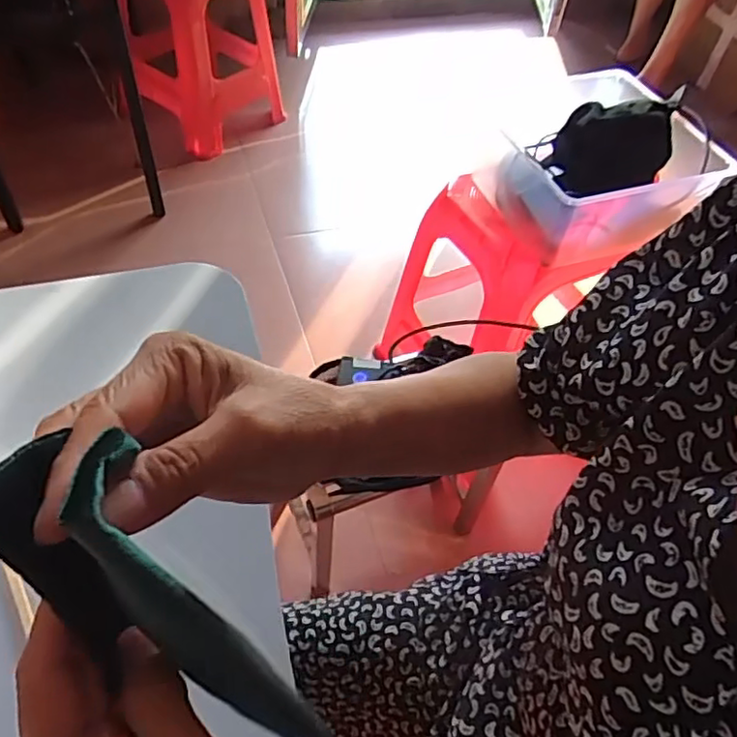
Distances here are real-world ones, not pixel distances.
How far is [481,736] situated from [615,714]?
0.662 feet

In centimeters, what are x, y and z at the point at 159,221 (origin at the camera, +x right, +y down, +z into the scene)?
(-52.2, -36.8, 158.0)

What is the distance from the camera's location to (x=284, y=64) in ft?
5.943

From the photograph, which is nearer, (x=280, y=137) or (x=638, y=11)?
(x=280, y=137)

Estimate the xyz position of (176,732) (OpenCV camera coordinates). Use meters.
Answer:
(-0.066, 0.125, 0.217)

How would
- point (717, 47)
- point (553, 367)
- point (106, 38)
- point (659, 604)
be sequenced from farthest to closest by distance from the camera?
point (717, 47)
point (106, 38)
point (553, 367)
point (659, 604)

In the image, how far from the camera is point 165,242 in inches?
62.62

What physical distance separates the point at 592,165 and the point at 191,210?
101.3 centimetres

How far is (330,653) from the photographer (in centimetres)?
55.2

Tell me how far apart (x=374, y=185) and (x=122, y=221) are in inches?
34.69

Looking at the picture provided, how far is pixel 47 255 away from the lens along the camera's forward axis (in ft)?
4.851

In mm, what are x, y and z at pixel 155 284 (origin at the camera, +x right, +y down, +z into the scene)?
(-182, -72, 542)

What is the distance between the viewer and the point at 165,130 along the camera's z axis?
1698mm

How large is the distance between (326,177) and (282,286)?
0.454 meters

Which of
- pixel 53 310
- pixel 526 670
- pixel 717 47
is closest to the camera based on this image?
pixel 526 670

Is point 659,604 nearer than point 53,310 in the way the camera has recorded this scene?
Yes

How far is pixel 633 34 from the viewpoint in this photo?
206.2 cm

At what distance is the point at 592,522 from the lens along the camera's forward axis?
31.6 cm

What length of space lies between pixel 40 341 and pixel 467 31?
2.088 m

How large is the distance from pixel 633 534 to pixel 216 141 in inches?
68.03

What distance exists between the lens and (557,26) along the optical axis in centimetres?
201.5

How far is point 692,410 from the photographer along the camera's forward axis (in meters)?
0.280

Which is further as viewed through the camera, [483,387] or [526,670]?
[526,670]
